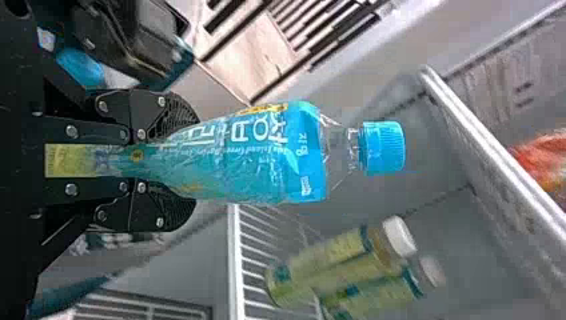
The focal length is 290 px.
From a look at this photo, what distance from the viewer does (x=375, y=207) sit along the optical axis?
0.54 meters

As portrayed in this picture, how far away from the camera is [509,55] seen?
0.33 m

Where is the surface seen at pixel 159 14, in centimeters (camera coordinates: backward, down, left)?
(-16.5, -8.3, 7.3)

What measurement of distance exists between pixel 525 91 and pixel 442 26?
0.585 feet

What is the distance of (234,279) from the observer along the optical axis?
0.32 m

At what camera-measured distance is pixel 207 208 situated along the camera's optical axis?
461 millimetres

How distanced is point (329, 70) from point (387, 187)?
0.844 feet

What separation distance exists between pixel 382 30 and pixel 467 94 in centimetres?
14.8

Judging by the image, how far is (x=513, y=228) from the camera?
363 mm

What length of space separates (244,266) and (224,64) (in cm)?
113.0

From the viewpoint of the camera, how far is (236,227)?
367mm

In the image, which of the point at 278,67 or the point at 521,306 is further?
the point at 278,67

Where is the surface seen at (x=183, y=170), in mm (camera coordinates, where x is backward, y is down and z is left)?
(-147, 6, 53)

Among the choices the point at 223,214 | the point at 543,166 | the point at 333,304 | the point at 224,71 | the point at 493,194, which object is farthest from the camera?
the point at 224,71

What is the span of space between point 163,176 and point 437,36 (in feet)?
0.97

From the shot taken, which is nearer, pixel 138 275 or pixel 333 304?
pixel 333 304

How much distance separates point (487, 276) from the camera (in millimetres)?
471

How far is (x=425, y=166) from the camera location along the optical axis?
466mm

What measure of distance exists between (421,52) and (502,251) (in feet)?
1.24

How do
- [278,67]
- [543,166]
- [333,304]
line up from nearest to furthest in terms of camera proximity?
[543,166]
[333,304]
[278,67]

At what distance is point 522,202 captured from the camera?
0.660 feet

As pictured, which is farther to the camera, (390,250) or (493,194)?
(493,194)

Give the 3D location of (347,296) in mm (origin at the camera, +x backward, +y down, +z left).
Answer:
(-414, 199, -86)
